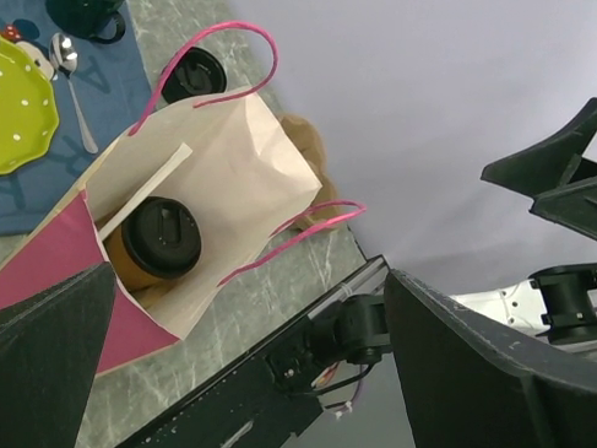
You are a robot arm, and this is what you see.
<question>Moving the black lid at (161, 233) the least distance sideways to touch a side border, which border, left or right, would it touch?</question>
<answer>left</answer>
<question>If you cut the photo in half but wanted to keep the black lid, which half would you throw away, left or right?</question>
<answer>right</answer>
